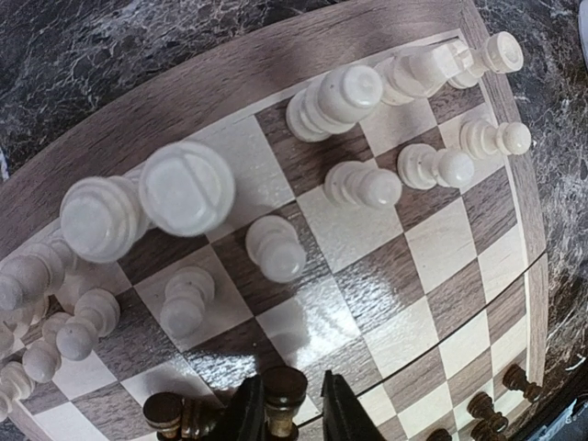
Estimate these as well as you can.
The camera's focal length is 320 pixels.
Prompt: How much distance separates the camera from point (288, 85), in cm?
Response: Depth: 9.4 cm.

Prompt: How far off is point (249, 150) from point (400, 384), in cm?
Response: They're about 11.9 cm apart.

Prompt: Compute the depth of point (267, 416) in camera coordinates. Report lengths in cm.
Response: Its depth is about 9.0 cm.

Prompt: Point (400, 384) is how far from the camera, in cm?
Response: The depth is 12.5 cm.

